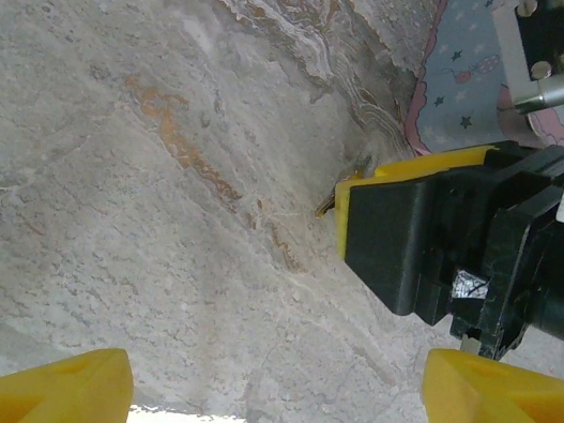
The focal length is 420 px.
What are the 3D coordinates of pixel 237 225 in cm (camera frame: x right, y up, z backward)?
(-2.1, -0.7, -19.9)

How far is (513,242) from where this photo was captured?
0.414ft

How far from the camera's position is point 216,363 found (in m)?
0.193

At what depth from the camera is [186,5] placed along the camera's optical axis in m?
0.184

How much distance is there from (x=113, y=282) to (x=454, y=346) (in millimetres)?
237

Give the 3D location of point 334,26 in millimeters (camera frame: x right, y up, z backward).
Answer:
(29, 102, -232)

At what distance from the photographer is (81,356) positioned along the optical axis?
8.4 centimetres

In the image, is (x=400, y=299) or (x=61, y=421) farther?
(x=400, y=299)

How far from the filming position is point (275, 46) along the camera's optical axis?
0.210 meters

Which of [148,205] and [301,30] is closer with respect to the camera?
[148,205]

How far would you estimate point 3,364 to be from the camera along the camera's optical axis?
0.146 meters

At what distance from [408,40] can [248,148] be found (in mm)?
138

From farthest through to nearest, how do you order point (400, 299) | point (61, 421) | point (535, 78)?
point (400, 299), point (535, 78), point (61, 421)

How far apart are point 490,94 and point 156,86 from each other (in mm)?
170

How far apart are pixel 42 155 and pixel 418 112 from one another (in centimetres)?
20.7

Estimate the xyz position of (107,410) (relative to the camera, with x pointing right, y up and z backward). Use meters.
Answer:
(-0.034, -0.039, -0.080)

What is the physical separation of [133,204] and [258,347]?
0.093 m

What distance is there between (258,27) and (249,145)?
2.29 inches

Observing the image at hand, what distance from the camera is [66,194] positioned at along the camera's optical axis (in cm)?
15.8

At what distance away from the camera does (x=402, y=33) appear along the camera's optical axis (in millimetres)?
263

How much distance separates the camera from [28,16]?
15.0cm

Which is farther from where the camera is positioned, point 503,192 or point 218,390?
point 218,390

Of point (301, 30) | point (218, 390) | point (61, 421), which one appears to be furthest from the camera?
point (301, 30)
